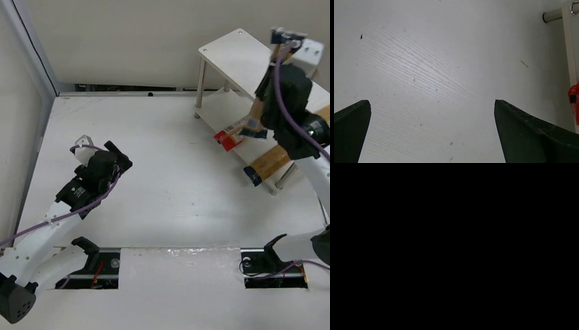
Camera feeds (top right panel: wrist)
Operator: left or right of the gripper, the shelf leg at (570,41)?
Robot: Right
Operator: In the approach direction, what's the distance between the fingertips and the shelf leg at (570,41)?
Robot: 27.1cm
